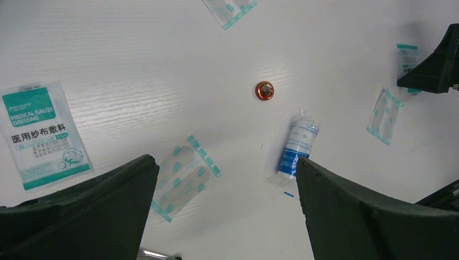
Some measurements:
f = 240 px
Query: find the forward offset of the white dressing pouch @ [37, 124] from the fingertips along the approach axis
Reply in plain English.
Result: About 2.6 inches, forward only.
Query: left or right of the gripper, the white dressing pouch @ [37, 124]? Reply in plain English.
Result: Looks like left.
